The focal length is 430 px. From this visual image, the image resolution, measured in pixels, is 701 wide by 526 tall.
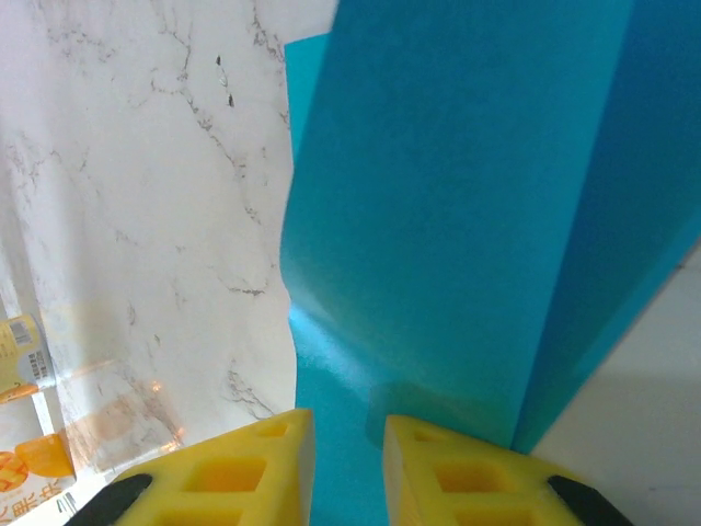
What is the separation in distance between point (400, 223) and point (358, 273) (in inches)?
0.61

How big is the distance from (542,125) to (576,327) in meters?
0.029

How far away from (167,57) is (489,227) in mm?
106

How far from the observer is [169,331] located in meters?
0.169

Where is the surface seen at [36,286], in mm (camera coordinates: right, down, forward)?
(-253, 16, 344)

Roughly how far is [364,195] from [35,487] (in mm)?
535

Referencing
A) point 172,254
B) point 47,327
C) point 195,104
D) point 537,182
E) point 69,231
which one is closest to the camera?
point 537,182

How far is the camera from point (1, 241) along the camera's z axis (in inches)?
16.37

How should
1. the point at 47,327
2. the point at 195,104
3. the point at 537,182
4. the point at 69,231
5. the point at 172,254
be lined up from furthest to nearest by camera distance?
1. the point at 47,327
2. the point at 69,231
3. the point at 172,254
4. the point at 195,104
5. the point at 537,182

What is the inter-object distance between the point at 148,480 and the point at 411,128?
6.8 centimetres

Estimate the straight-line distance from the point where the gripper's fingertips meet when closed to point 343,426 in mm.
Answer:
10

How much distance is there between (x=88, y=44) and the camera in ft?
0.517

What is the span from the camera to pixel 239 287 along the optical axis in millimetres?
124

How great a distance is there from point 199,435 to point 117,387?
102 millimetres

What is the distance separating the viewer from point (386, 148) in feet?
0.252

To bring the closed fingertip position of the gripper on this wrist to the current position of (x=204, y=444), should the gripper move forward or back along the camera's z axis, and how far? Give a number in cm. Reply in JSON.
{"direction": "back", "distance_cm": 1.9}

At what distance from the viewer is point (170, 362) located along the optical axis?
6.97 inches

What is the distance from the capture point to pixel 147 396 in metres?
0.210

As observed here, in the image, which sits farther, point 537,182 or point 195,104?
point 195,104

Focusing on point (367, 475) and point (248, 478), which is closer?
point (248, 478)

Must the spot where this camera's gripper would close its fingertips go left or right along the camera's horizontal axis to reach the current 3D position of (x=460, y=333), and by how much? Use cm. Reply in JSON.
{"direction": "right", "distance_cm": 1.9}

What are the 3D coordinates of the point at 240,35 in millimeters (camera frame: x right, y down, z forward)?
(-25, -52, 97)

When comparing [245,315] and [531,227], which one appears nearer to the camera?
[531,227]

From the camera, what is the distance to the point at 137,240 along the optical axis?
170 mm

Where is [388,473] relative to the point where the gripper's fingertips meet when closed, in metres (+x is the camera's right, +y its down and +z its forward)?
(0.007, 0.008, -0.002)

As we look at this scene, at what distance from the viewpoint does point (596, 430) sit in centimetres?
6.3

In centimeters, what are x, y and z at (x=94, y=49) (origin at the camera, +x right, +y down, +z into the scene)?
(-9.3, -7.9, 15.5)
